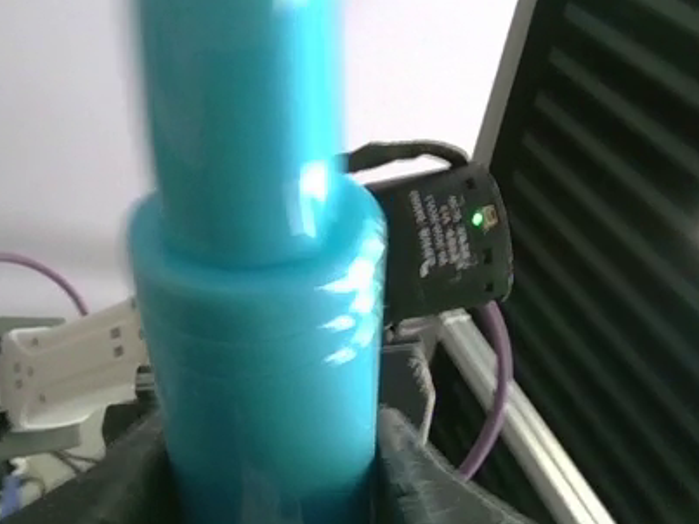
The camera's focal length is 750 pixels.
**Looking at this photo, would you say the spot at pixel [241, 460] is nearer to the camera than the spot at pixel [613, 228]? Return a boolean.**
True

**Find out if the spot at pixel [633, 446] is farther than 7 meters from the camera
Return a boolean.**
False

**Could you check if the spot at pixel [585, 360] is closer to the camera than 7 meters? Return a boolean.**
True

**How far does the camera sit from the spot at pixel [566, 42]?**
3.11 meters.

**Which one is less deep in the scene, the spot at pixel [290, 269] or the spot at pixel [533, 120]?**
The spot at pixel [290, 269].

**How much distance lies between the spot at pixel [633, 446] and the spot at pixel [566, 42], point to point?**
1.68 meters.

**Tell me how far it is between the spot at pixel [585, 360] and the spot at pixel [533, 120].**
1.07 meters.

